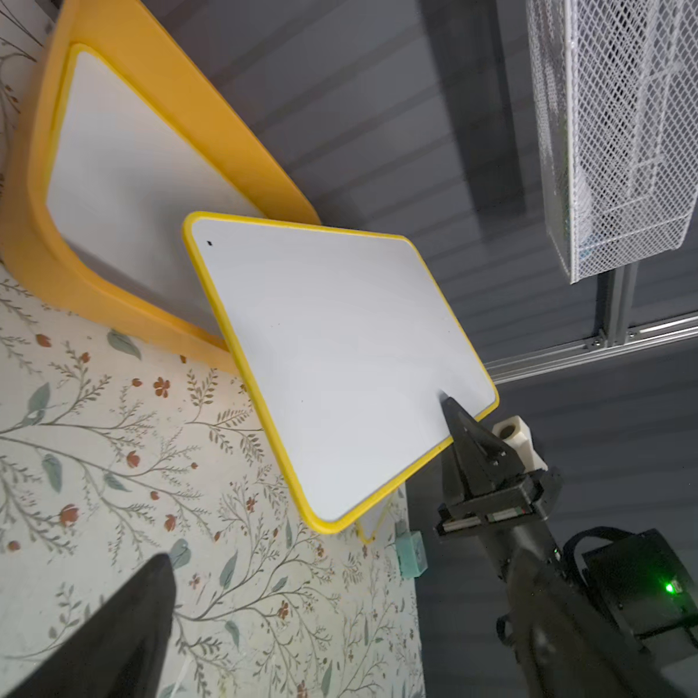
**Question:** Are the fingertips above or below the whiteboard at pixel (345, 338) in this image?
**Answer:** Below.

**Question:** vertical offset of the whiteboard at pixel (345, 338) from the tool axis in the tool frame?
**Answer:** Down 1.5 in.

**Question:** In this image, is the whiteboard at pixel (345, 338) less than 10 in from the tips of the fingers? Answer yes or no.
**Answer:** Yes.

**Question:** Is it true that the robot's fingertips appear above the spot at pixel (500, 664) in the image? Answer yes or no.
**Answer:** Yes.

